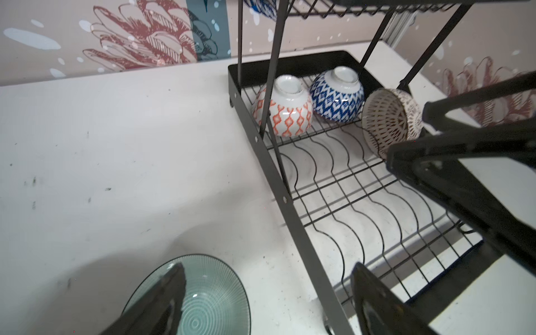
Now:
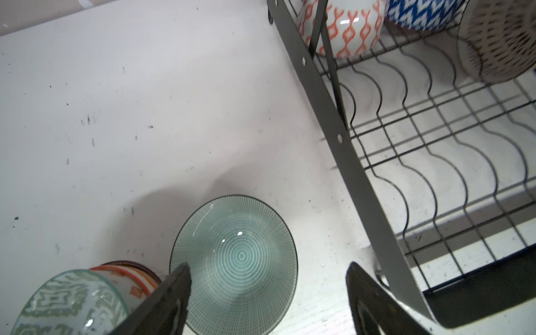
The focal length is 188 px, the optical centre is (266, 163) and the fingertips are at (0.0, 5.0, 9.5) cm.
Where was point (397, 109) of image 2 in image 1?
[327, 175]
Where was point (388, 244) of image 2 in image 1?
[329, 295]
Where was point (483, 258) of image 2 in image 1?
[403, 296]
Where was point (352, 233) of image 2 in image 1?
[302, 286]
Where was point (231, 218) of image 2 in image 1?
[187, 279]
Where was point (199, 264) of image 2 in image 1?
out of view
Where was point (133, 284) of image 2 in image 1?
out of view
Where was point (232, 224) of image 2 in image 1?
[187, 287]
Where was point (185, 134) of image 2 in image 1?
[144, 196]
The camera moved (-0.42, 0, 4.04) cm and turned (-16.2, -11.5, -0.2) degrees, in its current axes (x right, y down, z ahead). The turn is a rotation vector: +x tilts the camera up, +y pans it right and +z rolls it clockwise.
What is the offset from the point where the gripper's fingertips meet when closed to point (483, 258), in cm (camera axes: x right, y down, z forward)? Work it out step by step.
Same point in image 1: (403, 296)
Lens distortion: small
With the camera's turn undone = (403, 296) rotated by (16.2, 11.5, 0.2) degrees = (442, 244)
Parallax in x = 442 - 483 = -41 px
Pixels from centre = 442 - 266 = 176 px
Depth = (focal length · move right - pixels from centre · move ahead) / parallax = (188 · (-0.42) - 176 · 4.04) / (-41) = (-78.96 - 711.04) / (-41) = -790 / (-41) = 19.3 cm
Right of the camera ≈ 22.4 cm
Down from the camera ≈ 9.1 cm
From the fingertips = (right, down, depth) - fingertips = (22.4, 9.1, 19.3) - (0.0, 5.0, 9.5) = (22.4, 4.1, 9.8) cm
If I closed now, would that point be between the fingertips? no
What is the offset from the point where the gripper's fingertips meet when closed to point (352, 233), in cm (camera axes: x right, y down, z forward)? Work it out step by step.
Same point in image 1: (302, 286)
Lens distortion: small
With the camera's turn undone = (302, 286) rotated by (16.2, 11.5, 0.2) degrees = (336, 225)
Parallax in x = 336 - 352 = -16 px
Pixels from centre = 336 - 266 = 70 px
Depth = (focal length · move right - pixels from centre · move ahead) / parallax = (188 · (-0.42) - 70 · 4.04) / (-16) = (-78.96 - 282.8) / (-16) = -361.76 / (-16) = 22.6 cm
Right of the camera ≈ 10.3 cm
Down from the camera ≈ 7.8 cm
From the fingertips = (right, down, depth) - fingertips = (10.3, 7.8, 22.6) - (0.0, 5.0, 9.5) = (10.3, 2.8, 13.1) cm
If I closed now, would that point be between the fingertips? no
